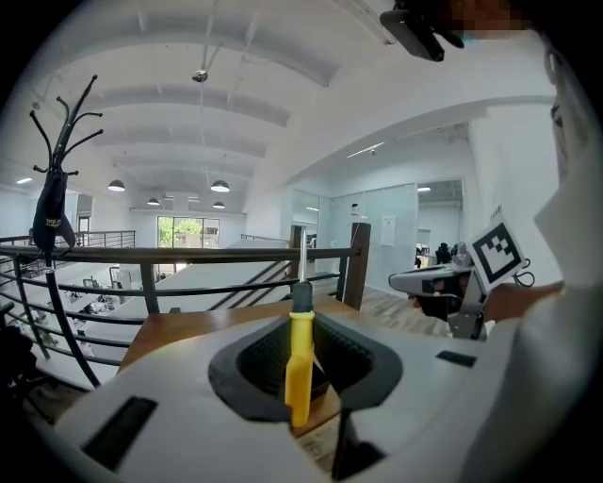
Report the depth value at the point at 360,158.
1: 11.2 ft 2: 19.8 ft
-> 1
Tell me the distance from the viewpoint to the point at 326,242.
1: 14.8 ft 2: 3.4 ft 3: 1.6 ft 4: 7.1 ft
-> 1
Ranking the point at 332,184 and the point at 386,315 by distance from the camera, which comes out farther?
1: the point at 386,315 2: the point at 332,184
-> 2
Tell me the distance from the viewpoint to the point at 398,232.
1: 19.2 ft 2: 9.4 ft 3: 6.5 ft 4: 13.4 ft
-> 2
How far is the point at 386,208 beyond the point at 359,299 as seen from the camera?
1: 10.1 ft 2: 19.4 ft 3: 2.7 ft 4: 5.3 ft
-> 4
